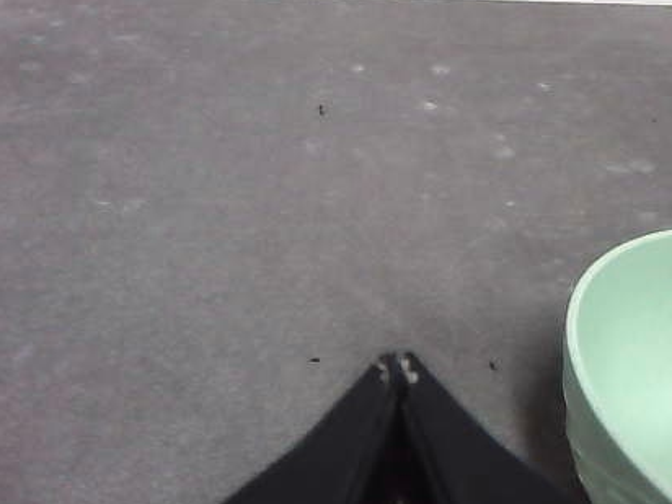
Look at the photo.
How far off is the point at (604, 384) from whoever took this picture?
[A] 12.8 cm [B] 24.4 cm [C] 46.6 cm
B
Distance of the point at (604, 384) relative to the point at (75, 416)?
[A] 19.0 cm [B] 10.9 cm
A
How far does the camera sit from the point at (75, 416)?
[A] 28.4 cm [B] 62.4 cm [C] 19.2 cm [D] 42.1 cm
A
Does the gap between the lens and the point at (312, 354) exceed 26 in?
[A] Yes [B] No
B
